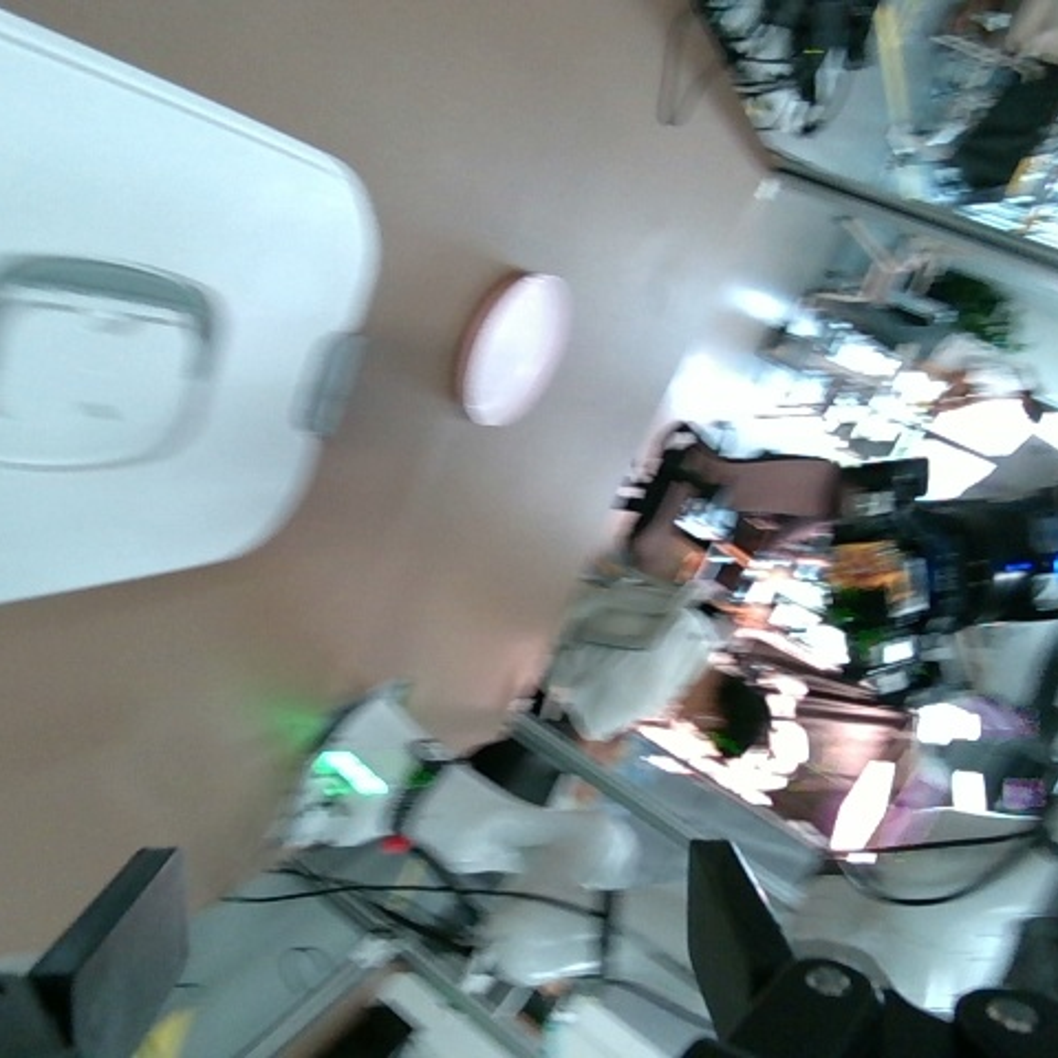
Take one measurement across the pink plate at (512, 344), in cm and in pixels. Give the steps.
Physical size ≈ 18.5 cm
Opposite edges: (475, 424), (543, 273)
Apparent size = sqrt((543 - 475)^2 + (424 - 273)^2) = 166 px
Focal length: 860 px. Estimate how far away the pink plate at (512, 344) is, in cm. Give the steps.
Depth = focal length * physical size / apparent size = 860 * 18.5 / 166 = 95.8 cm
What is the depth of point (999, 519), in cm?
44.4
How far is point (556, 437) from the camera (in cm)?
124.9
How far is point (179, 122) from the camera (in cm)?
35.5
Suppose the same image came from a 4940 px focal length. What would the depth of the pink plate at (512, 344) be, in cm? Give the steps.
Depth = focal length * physical size / apparent size = 4940 * 18.5 / 166 = 550.5 cm
